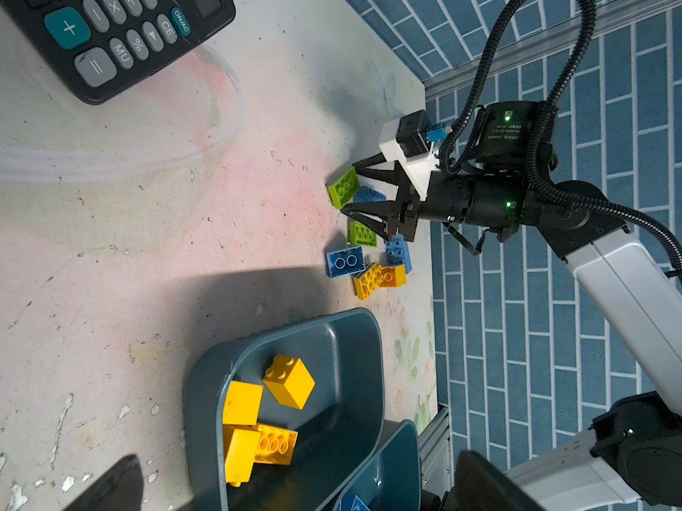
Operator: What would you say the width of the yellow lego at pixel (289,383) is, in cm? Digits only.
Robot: 5.1
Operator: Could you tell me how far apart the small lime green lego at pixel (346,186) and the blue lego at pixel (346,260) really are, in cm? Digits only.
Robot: 9.5
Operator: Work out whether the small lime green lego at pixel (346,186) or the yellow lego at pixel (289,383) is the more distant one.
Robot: small lime green lego
